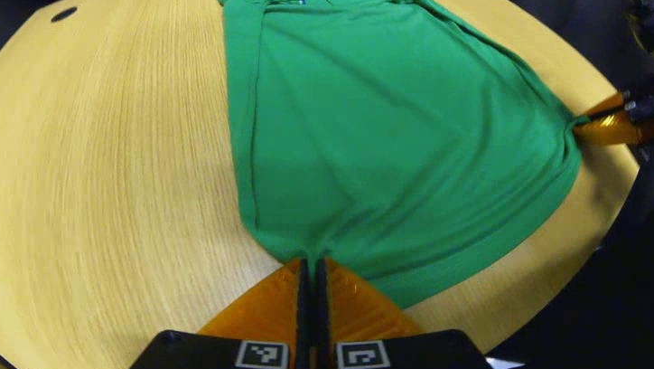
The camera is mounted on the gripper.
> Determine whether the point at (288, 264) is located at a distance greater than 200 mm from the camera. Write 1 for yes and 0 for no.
0
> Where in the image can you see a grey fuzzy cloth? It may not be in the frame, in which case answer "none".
none
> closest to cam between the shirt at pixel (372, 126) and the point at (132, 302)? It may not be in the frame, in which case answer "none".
the point at (132, 302)
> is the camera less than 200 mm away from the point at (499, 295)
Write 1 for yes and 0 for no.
1
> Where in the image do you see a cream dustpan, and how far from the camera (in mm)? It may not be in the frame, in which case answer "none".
none
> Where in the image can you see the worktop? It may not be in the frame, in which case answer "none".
(101, 180)
